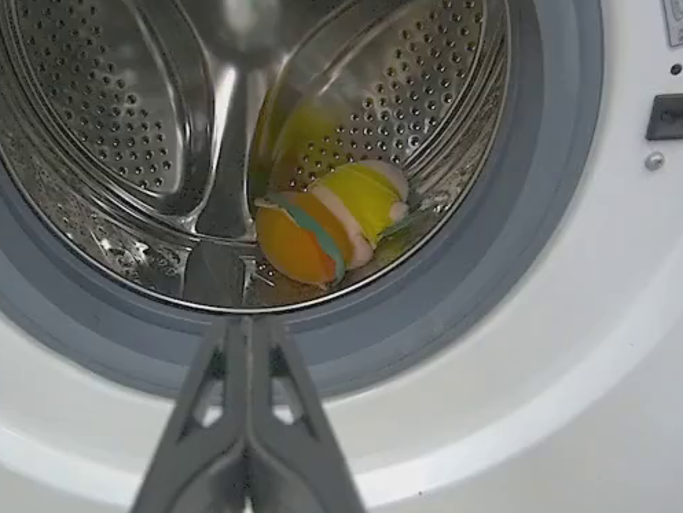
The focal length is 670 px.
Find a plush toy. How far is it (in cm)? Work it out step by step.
Pixel: (325, 223)
Opposite edges: (264, 254), (407, 197)
Size in pixels = √((407 − 264)² + (254 − 197)²) = 154 px
True size ≈ 15.7 cm
Depth = focal length × true size ÷ size in pixels = 670 × 15.7 ÷ 154 = 68.3 cm
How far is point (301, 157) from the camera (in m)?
0.747
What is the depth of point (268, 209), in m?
0.707
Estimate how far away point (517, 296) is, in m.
0.376
